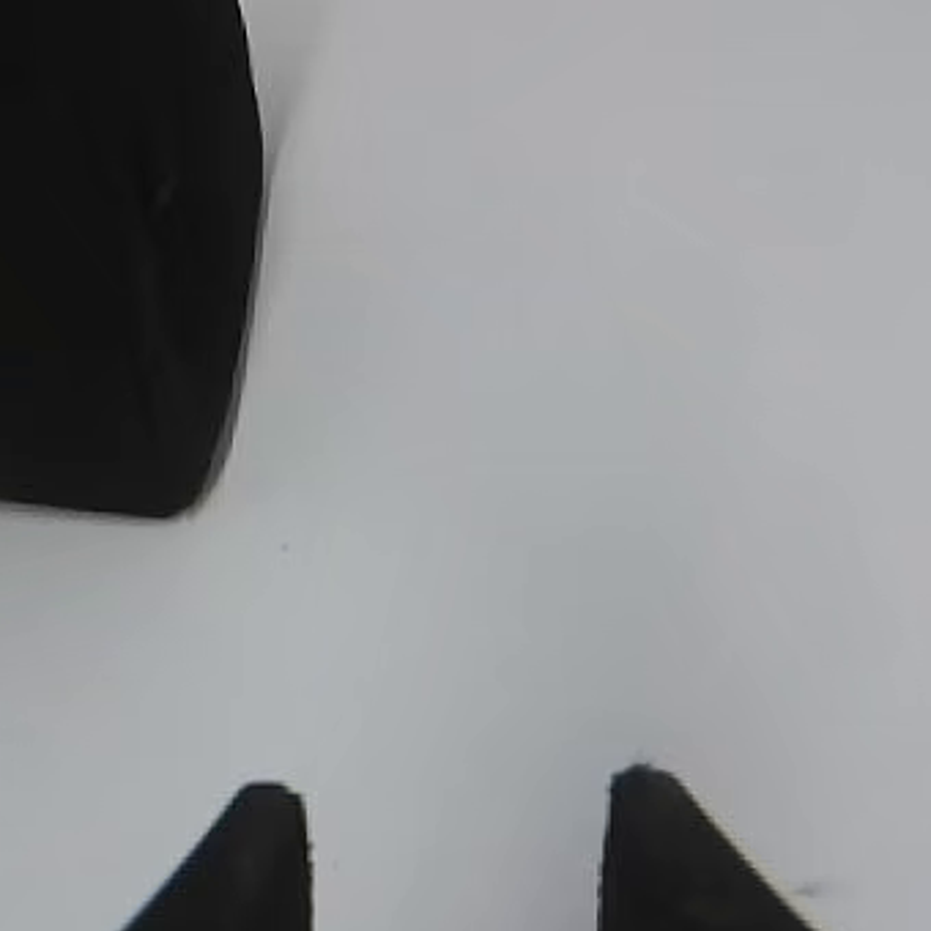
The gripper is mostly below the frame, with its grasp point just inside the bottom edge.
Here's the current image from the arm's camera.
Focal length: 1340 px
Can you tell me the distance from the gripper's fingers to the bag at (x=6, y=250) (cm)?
The distance separating the bag at (x=6, y=250) from the fingertips is 27.6 centimetres.

